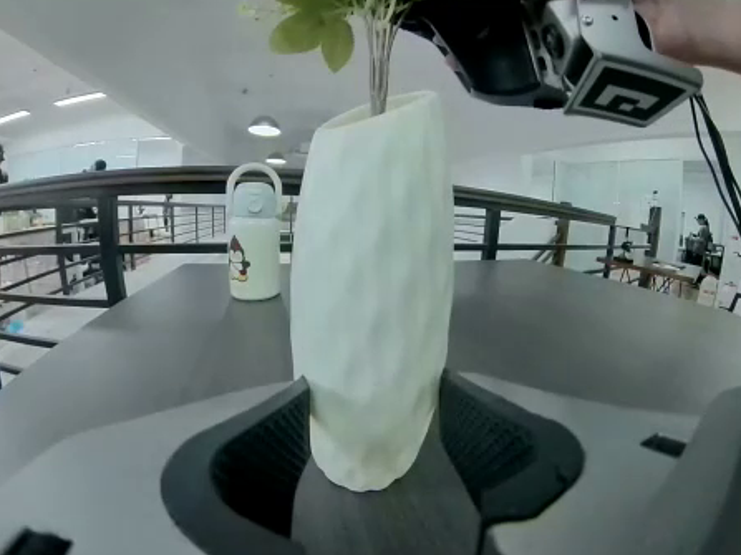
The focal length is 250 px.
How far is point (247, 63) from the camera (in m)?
3.005
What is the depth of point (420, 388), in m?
0.086
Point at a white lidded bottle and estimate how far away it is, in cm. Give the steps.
Pixel: (251, 255)
Opposite edges: (227, 231), (279, 231)
Size in the image = 279 - 227 = 52 px
Physical size: about 7.9 cm
Distance = focal length * physical size / size in the image = 250 * 7.9 / 52 = 38.0 cm
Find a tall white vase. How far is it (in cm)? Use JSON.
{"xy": [373, 246], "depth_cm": 7.4}
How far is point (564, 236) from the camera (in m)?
3.138
